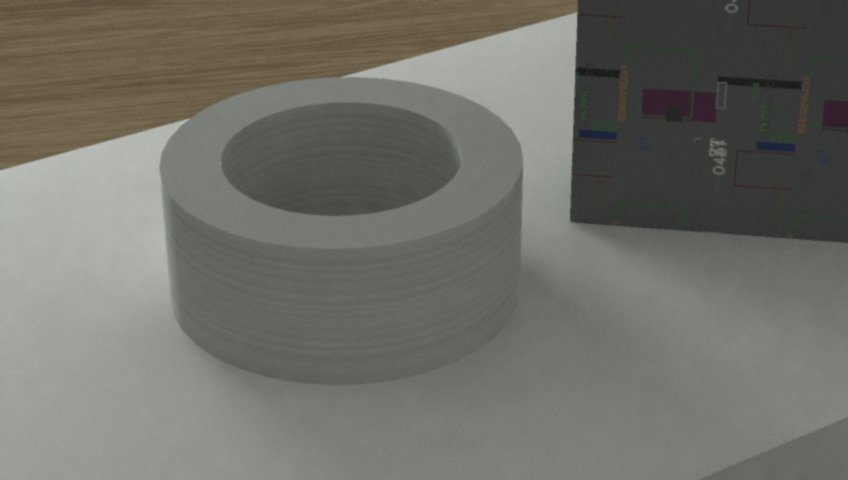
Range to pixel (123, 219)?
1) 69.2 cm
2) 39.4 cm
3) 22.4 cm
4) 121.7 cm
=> 1
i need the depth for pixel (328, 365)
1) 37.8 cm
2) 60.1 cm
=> 2
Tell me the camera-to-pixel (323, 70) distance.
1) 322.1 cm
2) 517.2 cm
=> 1
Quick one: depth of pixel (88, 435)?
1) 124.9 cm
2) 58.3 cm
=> 2
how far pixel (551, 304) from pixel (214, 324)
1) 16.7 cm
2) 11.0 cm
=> 2
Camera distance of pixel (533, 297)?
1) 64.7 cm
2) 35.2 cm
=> 1
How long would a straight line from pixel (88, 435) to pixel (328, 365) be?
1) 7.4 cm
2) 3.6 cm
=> 1
